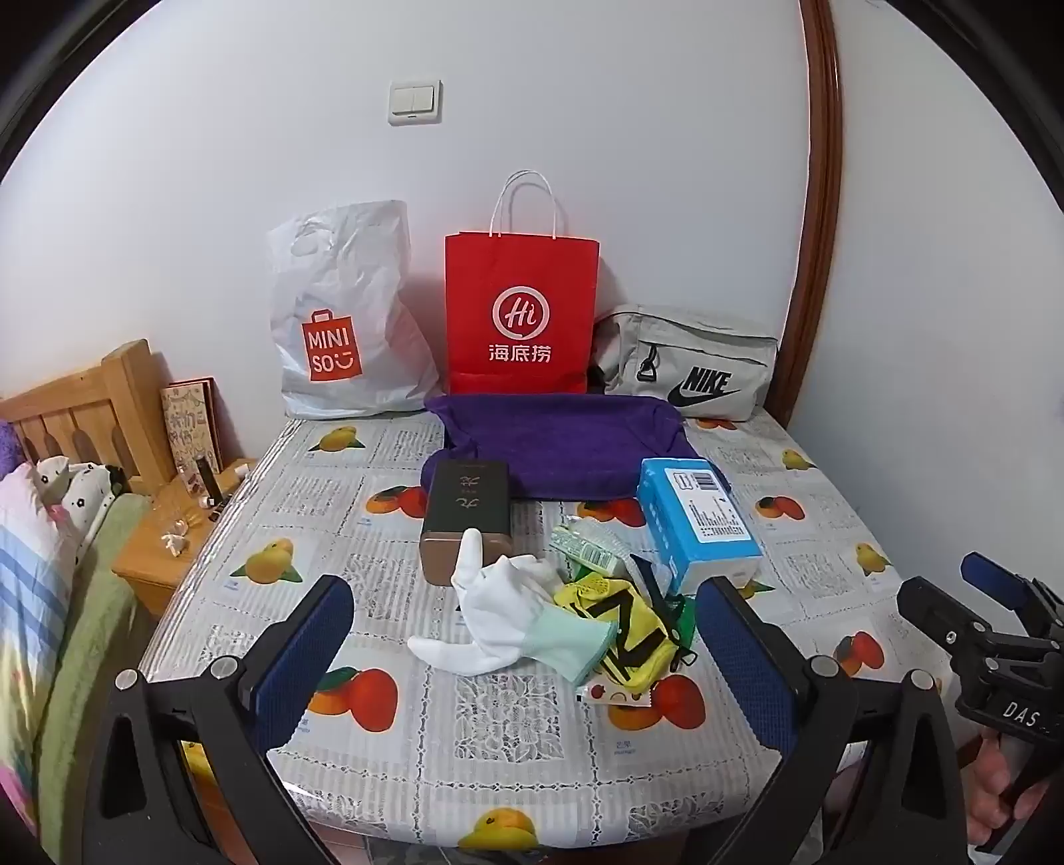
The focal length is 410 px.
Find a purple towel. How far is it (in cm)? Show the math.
Location: (563, 446)
Opposite edges: (444, 447), (691, 447)
Size in pixels = 691 - 444 = 247 px
True size ≈ 34.3 cm
Distance from the camera = focal length * true size / size in pixels = 410 * 34.3 / 247 = 56.9 cm
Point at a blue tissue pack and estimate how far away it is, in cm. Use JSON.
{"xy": [703, 539], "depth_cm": 36.0}
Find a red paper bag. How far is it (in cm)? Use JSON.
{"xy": [519, 293], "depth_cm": 57.4}
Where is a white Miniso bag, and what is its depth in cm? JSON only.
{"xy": [352, 349], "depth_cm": 51.9}
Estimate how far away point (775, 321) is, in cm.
74.8
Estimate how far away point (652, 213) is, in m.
0.619
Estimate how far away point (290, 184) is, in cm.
51.7
